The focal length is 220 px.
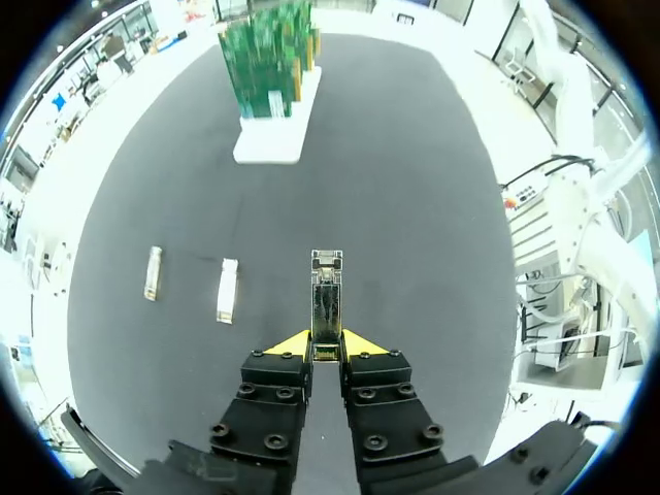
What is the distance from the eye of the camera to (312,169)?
0.738 feet

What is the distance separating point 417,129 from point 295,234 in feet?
0.747

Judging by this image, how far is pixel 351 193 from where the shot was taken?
0.218 m

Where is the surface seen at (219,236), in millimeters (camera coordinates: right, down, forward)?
(-114, -14, 198)

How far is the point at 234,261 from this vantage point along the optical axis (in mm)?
185

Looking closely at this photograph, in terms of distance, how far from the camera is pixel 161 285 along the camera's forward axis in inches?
6.98

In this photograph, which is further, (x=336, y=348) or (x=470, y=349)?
(x=470, y=349)

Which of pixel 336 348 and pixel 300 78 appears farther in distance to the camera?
pixel 300 78

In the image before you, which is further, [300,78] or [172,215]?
[172,215]

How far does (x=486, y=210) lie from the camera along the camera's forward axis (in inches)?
8.87

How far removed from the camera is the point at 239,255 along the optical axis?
0.637 feet

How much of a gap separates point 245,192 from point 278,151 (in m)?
0.061

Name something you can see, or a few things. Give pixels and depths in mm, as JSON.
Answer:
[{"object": "optical module", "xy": [327, 264], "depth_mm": 105}]

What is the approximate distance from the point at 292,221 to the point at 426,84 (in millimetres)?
394

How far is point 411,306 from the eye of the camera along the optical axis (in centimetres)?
18.8

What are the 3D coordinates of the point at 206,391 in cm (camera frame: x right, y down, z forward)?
(-12.1, 13.6, 15.1)

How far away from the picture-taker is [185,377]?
152 millimetres

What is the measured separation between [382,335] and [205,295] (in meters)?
0.169
